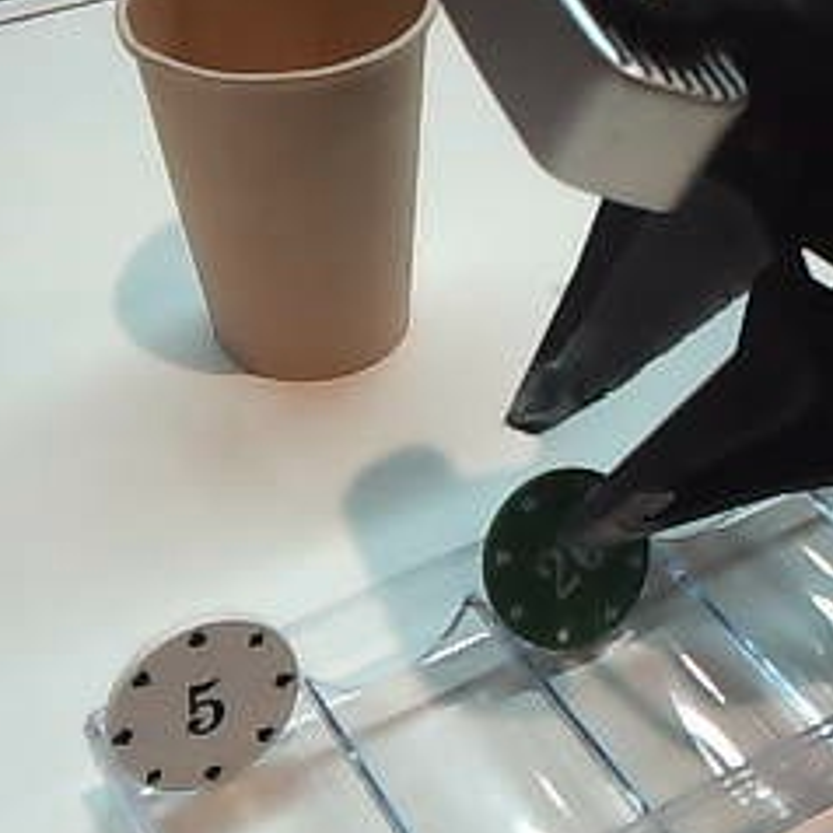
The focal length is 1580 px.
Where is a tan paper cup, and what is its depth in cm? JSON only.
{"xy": [278, 36], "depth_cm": 40.5}
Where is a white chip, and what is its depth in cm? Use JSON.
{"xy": [201, 708], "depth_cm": 29.8}
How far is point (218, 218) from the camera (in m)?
0.375
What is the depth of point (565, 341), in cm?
31.5
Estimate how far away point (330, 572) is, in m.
0.355
